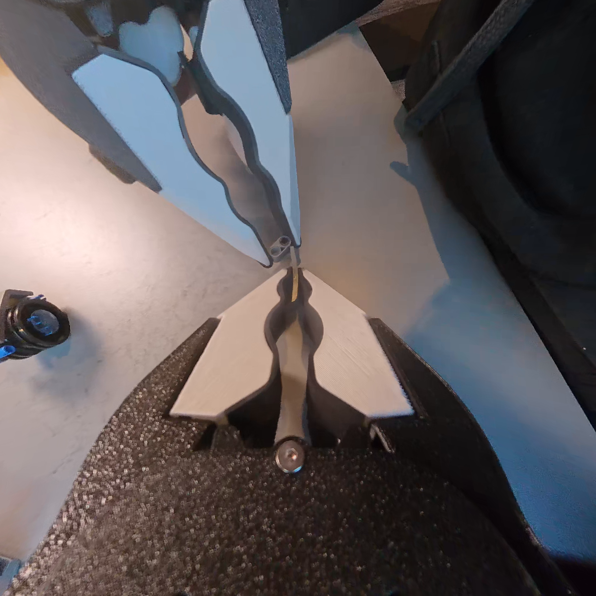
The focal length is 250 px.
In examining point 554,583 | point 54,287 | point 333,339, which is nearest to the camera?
point 554,583

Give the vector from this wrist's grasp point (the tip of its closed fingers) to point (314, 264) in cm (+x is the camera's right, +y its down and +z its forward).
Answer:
(1.1, -0.8, 1.3)

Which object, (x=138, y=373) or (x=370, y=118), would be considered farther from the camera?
(x=370, y=118)

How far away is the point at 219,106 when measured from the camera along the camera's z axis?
0.11 m

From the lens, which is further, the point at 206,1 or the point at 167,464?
the point at 206,1

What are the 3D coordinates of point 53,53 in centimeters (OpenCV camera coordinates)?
(-7.7, -7.7, 7.9)

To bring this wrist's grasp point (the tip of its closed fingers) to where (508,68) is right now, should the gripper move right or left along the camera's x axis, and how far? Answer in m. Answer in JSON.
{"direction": "right", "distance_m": 0.097}

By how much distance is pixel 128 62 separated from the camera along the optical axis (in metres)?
0.09

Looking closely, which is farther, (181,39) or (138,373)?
(138,373)

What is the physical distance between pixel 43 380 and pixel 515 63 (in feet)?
0.99

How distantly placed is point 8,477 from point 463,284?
0.29 m

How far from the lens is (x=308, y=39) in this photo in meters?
0.22

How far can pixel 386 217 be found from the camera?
0.17 m

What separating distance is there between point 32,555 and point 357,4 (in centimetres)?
45.3

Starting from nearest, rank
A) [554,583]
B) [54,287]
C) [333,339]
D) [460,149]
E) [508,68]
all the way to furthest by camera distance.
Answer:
[554,583] → [333,339] → [508,68] → [460,149] → [54,287]

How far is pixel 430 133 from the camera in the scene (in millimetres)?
163

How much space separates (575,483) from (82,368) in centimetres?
27.5

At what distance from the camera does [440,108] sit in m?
0.14

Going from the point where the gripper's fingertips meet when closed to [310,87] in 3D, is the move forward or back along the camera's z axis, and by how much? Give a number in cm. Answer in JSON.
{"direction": "forward", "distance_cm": 6.0}

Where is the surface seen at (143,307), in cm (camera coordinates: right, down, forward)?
(-10.2, 0.6, 16.5)

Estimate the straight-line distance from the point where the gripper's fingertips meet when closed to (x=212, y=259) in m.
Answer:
0.06

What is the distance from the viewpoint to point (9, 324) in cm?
13.5

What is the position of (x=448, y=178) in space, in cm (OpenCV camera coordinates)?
(9.7, -7.8, 16.2)

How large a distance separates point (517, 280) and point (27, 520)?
0.30m

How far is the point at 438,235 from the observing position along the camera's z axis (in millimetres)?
165

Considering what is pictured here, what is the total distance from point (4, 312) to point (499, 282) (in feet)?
0.94

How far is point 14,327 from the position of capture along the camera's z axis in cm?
13.5
